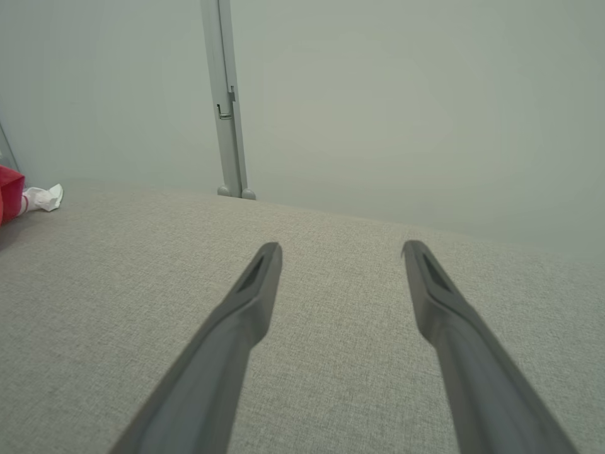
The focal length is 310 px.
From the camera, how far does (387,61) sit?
570 millimetres

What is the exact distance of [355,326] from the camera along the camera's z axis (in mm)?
245

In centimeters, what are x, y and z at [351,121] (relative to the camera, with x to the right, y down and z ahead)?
(10.3, -22.1, 64.8)

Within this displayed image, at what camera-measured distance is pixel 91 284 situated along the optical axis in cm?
29.3

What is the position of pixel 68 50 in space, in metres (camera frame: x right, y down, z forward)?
(-0.607, -0.459, 0.842)

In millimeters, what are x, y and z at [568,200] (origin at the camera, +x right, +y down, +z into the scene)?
(506, -50, 544)

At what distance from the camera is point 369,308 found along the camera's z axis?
10.31 inches

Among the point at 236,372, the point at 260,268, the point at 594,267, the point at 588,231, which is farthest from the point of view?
the point at 588,231

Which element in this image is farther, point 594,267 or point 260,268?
point 594,267

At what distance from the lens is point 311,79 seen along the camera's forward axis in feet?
2.11

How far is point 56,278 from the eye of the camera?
30.5 cm

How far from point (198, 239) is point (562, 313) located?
1.219 ft

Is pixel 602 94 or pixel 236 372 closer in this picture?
pixel 236 372

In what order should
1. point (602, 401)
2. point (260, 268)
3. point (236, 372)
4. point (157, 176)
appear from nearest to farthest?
point (236, 372), point (260, 268), point (602, 401), point (157, 176)

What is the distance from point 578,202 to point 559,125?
6.05 inches

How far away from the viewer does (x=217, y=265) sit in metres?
0.32

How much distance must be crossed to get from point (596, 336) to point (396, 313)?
0.17 m

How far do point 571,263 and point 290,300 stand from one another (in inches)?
12.97

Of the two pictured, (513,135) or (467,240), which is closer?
(467,240)

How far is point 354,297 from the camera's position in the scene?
0.897 ft

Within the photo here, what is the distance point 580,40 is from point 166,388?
0.68 meters

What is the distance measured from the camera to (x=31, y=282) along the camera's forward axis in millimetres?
301

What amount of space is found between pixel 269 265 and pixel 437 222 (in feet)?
2.12
